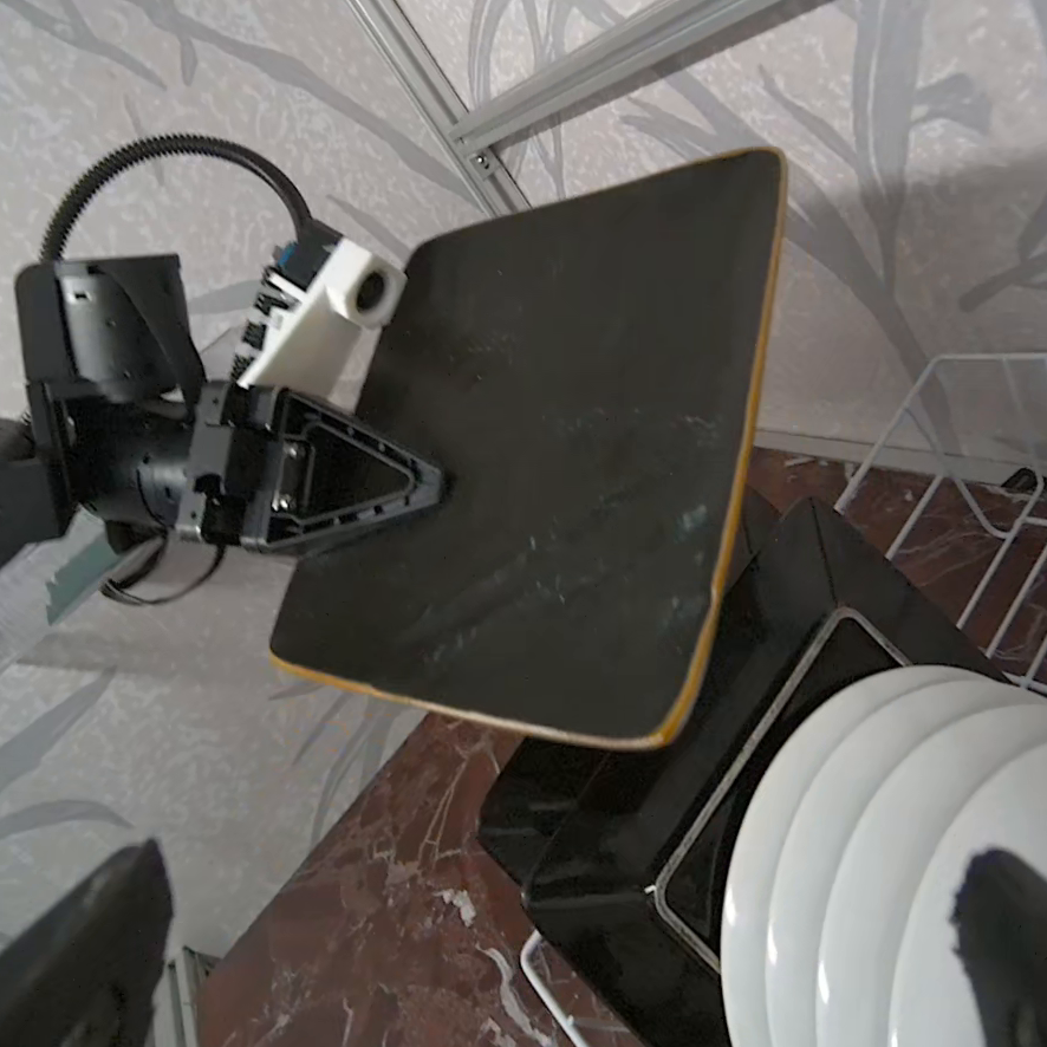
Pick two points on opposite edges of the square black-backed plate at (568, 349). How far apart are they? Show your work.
Actual span ≈ 20.9 cm
Edge pixels: (472, 717), (600, 191)
Span in pixels = √((600 − 472)² + (717 − 191)²) = 541 px
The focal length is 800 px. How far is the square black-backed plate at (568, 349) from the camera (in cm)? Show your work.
Depth = focal length × actual span / span in pixels = 800 × 20.9 / 541 = 30.9 cm
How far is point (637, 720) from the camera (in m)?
0.22
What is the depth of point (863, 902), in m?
0.27
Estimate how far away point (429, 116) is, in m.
0.84
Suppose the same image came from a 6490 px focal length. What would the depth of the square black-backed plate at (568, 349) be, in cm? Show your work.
Depth = focal length × actual span / span in pixels = 6490 × 20.9 / 541 = 250.7 cm
